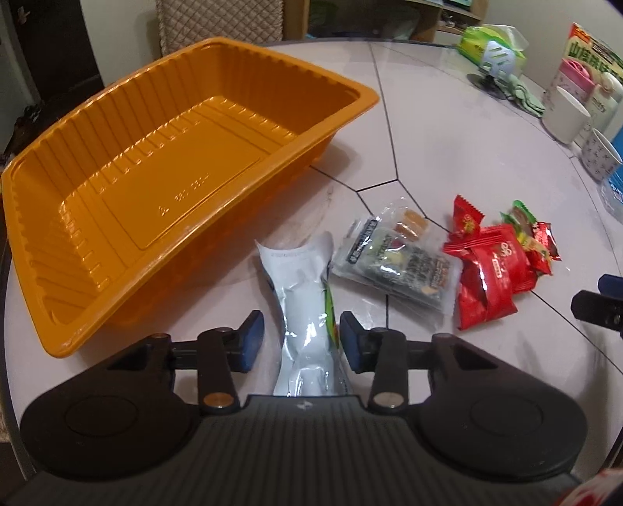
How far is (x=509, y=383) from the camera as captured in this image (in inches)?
2.17

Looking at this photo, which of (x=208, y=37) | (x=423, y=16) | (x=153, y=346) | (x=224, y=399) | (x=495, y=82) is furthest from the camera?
(x=423, y=16)

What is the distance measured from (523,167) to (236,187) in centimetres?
35.7

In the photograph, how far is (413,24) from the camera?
35.89 inches

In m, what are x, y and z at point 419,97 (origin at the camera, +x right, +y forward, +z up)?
(0.159, 0.340, 0.205)

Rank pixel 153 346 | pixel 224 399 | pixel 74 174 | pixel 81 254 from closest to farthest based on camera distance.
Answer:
1. pixel 224 399
2. pixel 153 346
3. pixel 81 254
4. pixel 74 174

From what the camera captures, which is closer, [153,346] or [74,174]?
[153,346]

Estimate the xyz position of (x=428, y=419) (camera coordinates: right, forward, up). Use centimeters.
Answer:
(2.7, 5.0, -3.7)

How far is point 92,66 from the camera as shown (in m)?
1.69

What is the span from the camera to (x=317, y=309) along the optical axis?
0.15m

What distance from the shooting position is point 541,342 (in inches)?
6.79

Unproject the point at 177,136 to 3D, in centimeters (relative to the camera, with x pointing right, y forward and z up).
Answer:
(-12.8, 25.9, 11.1)

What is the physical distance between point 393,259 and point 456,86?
395mm

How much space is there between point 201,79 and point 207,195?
0.16 m

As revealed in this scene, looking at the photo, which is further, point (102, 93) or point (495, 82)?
point (495, 82)

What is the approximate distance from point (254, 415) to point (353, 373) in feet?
0.38

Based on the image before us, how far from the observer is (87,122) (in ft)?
0.64

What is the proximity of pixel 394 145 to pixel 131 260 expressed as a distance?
0.854ft

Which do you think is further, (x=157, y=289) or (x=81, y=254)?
(x=81, y=254)

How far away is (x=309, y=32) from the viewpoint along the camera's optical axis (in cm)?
100.8

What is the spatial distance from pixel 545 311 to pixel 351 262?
0.19 meters

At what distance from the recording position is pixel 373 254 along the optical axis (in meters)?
0.18

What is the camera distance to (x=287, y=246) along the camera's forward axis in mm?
204
